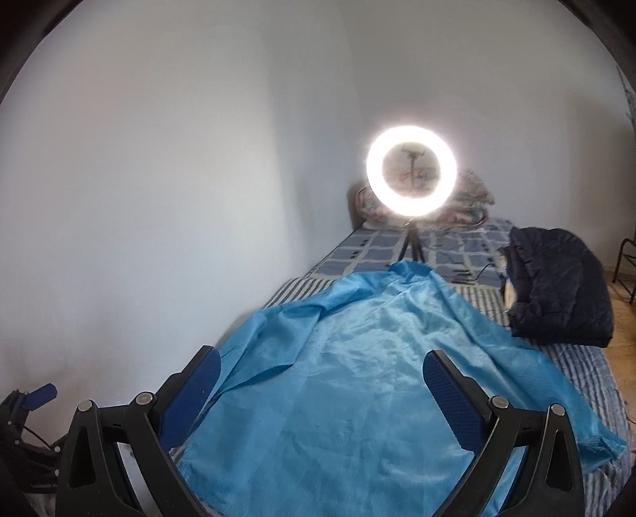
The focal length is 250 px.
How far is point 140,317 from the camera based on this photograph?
403 mm

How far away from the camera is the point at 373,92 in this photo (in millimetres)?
1319

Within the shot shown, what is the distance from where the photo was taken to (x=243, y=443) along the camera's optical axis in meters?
0.308

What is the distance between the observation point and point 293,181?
2.744ft

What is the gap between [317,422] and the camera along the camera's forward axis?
338 mm

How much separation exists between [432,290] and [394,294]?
0.347 ft

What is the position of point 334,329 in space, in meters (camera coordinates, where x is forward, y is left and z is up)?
(0.553, -0.040, -0.121)

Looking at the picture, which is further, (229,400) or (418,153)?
(418,153)

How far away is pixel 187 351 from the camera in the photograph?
513mm

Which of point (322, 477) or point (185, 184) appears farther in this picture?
point (185, 184)

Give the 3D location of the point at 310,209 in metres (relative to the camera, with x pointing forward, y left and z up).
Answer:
(0.965, 0.028, 0.268)

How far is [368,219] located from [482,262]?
68.8cm

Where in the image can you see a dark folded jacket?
[557,286]

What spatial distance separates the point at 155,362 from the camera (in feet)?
1.415

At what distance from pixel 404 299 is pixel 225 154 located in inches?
23.57

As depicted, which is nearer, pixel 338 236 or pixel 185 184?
pixel 185 184

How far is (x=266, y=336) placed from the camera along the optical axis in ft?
1.871

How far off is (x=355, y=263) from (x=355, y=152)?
81.9 centimetres
